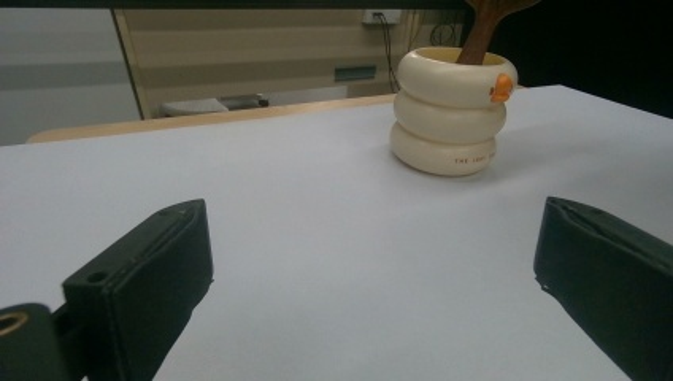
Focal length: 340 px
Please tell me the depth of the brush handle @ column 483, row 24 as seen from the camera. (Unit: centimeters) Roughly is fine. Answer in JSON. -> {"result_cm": 29}
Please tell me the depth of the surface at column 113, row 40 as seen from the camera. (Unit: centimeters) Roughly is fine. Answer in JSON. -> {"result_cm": 113}
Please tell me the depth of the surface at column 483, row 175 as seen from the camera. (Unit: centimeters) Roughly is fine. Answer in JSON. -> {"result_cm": 32}
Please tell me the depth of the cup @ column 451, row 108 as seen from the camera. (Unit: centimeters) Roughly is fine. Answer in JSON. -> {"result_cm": 28}
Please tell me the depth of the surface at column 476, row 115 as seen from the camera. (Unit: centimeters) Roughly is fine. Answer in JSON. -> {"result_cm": 28}
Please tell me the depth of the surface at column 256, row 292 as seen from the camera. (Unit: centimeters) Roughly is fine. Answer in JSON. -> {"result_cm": 19}
